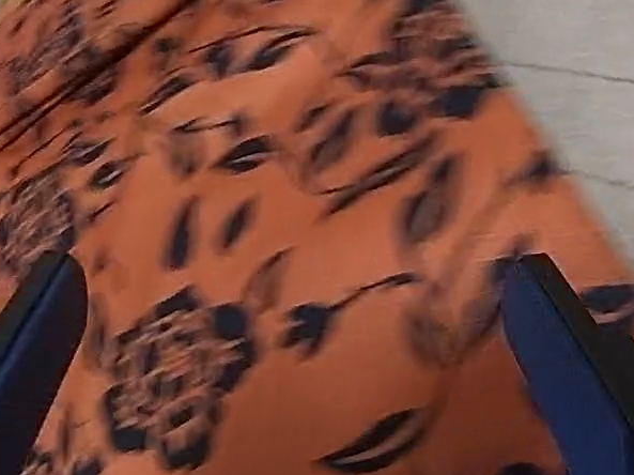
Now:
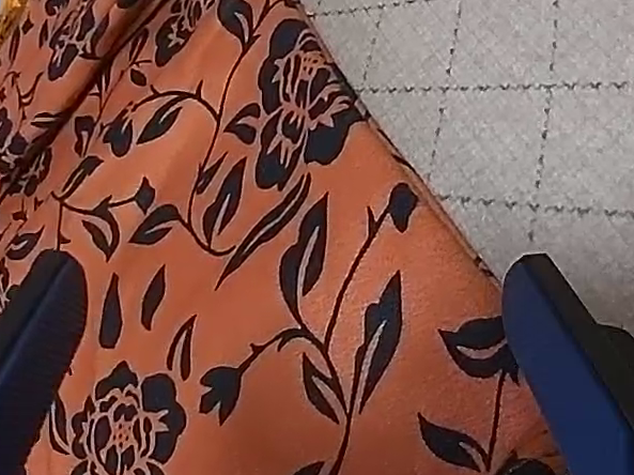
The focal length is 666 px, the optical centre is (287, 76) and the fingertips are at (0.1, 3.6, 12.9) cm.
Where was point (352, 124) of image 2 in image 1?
[488, 89]
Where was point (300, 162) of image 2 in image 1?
[427, 116]
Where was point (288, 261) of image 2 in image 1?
[403, 208]
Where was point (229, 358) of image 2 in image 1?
[323, 296]
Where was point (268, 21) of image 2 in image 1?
out of view
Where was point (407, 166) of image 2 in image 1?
[544, 136]
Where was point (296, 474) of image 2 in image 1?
[385, 419]
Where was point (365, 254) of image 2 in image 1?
[489, 211]
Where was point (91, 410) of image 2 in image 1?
[140, 332]
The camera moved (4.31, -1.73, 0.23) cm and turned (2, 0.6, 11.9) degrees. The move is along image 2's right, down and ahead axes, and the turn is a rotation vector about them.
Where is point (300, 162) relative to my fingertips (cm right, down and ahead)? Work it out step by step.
In image 1: (427, 116)
Lens distortion: small
With the camera's turn undone = (427, 116) rotated by (-2, -0.6, -11.9) degrees = (428, 110)
Parallax in x = 428 − 300 = 128 px
Pixels from centre = 428 − 287 = 141 px
Depth = (focal length × move right − pixels from centre × move ahead) / parallax = (666 × 4.31 − 141 × 0.23) / 128 = (2870.46 − 32.43) / 128 = 2838.03 / 128 = 22.2 cm
Right of the camera = (x − centre x) × depth / focal length = (300 − 287) × 22.2 / 666 = 0.4 cm
Down from the camera = (y − centre y) × depth / focal length = (162 − 76) × 22.2 / 666 = 2.9 cm
From the fingertips = (right, down, depth) − fingertips = (0.4, 2.9, 22.2) − (0.1, 3.6, 12.9) = (0.3, -0.7, 9.3) cm
Between the fingers? no
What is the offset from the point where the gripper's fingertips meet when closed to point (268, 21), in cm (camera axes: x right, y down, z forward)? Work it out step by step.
In image 1: out of view, so can't triangulate
Depth by eye ≈ 26.3 cm
Right of the camera = (x − centre x) × depth / focal length = (268 − 287) × 26.3 / 666 = -0.8 cm
Down from the camera = (y − centre y) × depth / focal length = (21 − 76) × 26.3 / 666 = -2.2 cm
From the fingertips = (right, down, depth) − fingertips = (-0.8, -2.2, 26.3) − (0.1, 3.6, 12.9) = (-0.9, -5.8, 13.4) cm
Between the fingers? no
